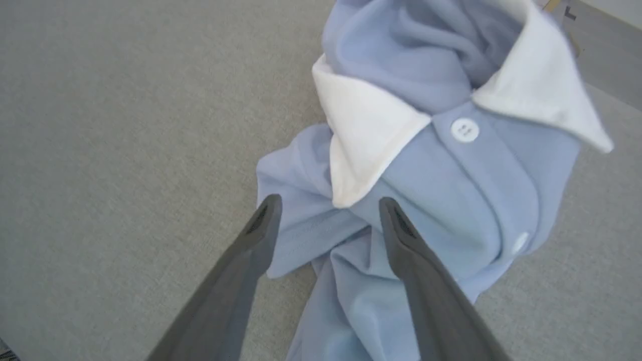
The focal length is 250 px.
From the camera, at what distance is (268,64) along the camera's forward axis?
8.90 inches

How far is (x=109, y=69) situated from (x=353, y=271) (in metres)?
0.291

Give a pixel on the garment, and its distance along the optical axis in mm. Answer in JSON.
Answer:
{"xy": [436, 190], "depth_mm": 111}

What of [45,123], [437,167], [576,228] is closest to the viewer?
[437,167]

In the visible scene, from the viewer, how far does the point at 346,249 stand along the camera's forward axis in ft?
0.478

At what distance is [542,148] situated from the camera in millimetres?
109

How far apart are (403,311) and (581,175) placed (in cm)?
19.5

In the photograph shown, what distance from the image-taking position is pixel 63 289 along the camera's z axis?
7.44 inches

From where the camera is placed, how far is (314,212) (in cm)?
14.7

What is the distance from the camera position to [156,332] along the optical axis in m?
0.175

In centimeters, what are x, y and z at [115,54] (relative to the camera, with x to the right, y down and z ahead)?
(-20.5, -12.3, 23.7)

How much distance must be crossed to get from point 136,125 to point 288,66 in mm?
144

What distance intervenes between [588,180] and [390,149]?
204 millimetres

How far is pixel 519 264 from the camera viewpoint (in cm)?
17.3

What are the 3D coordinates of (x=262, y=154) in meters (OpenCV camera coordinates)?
(-0.047, -0.020, 0.200)

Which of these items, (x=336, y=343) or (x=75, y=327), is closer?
(x=336, y=343)

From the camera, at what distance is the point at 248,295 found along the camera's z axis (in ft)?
0.237

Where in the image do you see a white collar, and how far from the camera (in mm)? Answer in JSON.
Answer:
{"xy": [361, 126], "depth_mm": 123}

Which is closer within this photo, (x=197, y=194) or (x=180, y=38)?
(x=197, y=194)
